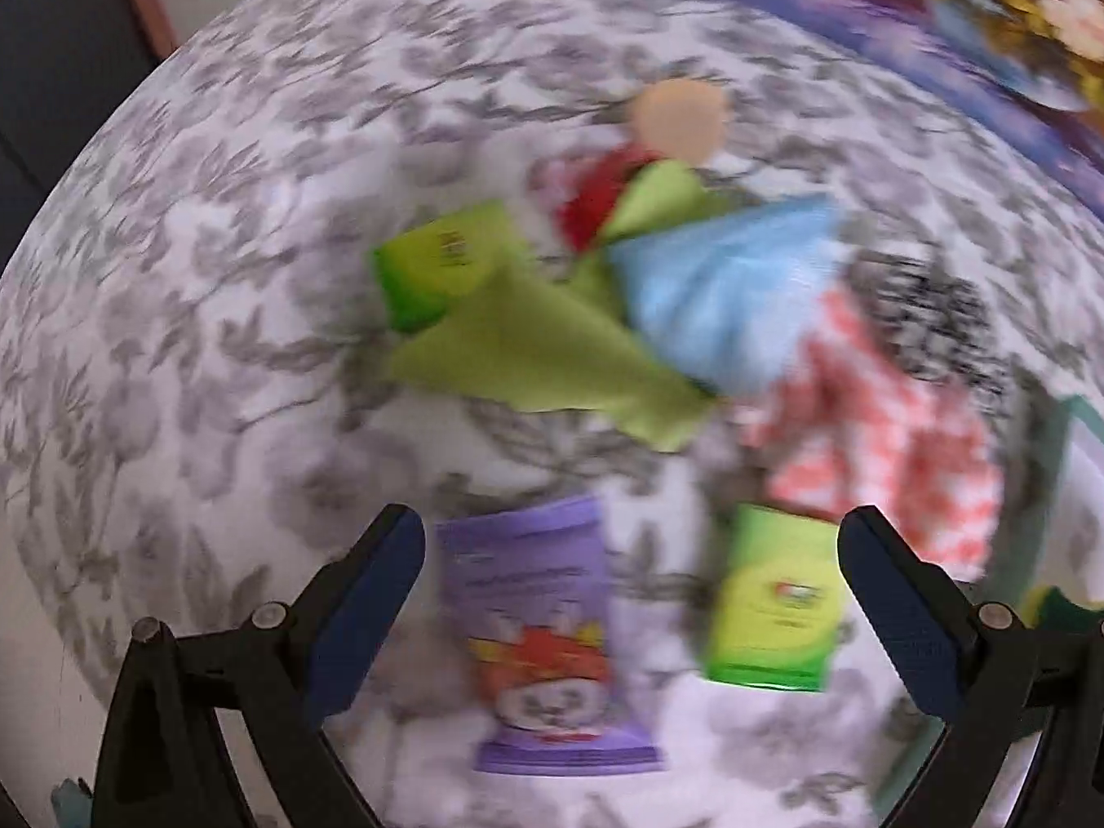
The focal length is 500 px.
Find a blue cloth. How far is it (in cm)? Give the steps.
Pixel: (729, 296)
Edge pixels: (719, 216), (766, 390)
Size in the image = sqrt((766 - 719)^2 + (390 - 216)^2) = 180 px
True size: about 5.7 cm
Distance = focal length * true size / size in the image = 500 * 5.7 / 180 = 15.8 cm
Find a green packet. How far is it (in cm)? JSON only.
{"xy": [773, 594], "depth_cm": 14.9}
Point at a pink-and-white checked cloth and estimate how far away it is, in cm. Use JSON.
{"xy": [884, 451], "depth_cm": 15.5}
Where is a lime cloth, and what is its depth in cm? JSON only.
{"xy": [541, 353], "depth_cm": 18.0}
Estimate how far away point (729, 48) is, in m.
0.300
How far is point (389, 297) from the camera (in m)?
0.181
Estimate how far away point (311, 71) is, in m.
0.273
